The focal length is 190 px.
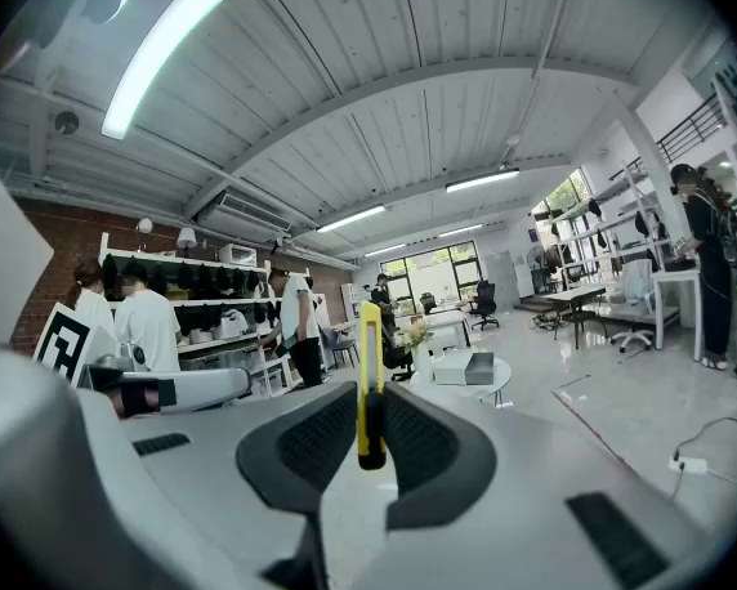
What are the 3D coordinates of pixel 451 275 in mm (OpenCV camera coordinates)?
(2262, -538, 5021)

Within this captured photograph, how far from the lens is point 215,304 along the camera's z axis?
1799mm

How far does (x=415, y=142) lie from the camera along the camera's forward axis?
2.011m

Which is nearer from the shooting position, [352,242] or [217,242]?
[217,242]

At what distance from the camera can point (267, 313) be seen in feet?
8.261

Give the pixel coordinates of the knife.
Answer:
(370, 379)

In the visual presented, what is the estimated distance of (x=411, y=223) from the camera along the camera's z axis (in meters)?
4.733

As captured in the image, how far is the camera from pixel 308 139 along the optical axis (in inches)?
67.10

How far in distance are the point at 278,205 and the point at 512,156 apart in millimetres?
3770

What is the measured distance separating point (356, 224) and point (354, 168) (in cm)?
189.6

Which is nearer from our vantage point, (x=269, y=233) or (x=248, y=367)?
(x=248, y=367)

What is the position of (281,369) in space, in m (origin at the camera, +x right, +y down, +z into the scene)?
(-1.230, 1.054, 2.535)

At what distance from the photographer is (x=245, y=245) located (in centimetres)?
301.7

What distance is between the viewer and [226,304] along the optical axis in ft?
6.350

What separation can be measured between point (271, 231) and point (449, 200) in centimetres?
359.2

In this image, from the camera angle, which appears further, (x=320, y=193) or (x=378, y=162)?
(x=320, y=193)

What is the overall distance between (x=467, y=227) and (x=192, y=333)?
5.803m

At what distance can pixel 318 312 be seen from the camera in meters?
3.810
